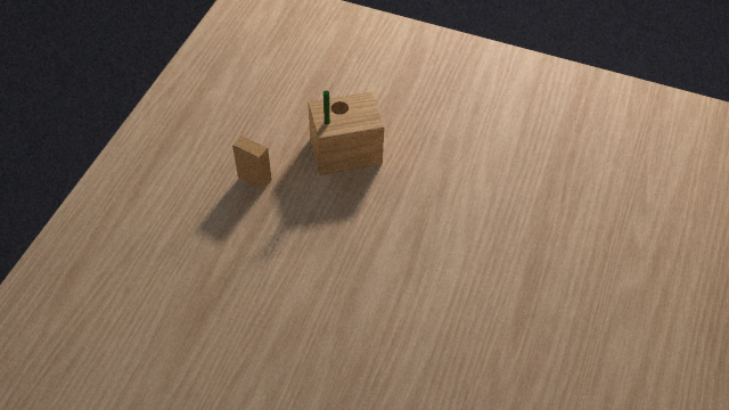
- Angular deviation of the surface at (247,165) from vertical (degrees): 0
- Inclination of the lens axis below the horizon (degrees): 53
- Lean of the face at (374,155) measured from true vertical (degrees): 0
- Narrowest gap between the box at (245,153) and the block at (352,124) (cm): 5.2
